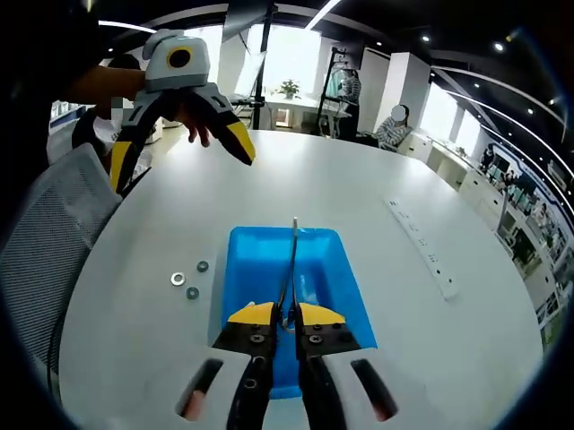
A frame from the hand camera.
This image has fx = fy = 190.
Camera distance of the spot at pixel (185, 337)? 5.6 in
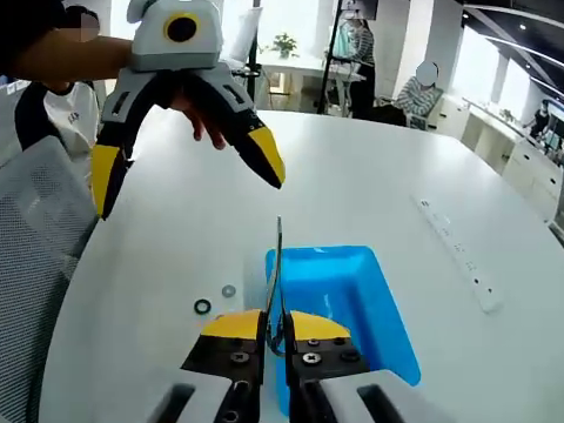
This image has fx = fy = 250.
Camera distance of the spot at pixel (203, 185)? 16.5 in
